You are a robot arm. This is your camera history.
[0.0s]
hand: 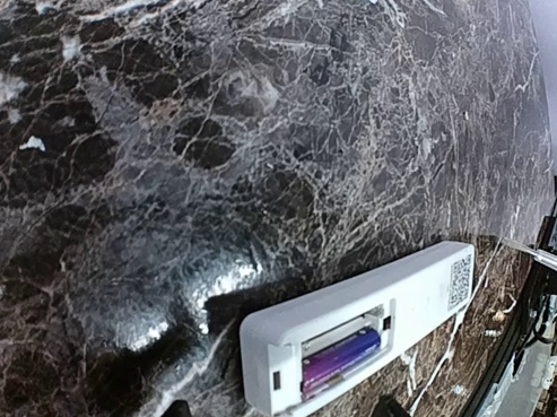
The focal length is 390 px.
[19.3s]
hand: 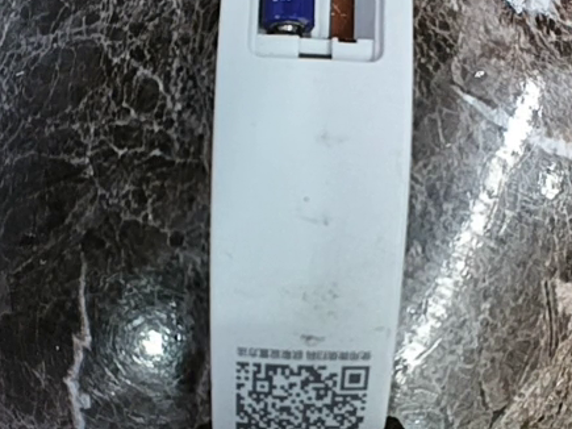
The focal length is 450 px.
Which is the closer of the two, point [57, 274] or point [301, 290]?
point [301, 290]

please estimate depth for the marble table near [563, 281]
0.101 meters

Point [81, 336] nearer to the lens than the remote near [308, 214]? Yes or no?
no

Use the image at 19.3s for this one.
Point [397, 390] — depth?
0.103 meters

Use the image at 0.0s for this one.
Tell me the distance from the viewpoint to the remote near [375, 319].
0.140 meters

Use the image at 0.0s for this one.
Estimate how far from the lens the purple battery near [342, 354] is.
0.126 meters

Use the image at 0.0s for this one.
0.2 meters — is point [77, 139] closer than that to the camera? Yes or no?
yes

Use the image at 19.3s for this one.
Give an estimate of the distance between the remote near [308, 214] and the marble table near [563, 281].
0.074 meters

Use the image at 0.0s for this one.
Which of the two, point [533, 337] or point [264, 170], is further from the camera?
point [533, 337]

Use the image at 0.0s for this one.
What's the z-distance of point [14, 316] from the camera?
0.075 meters

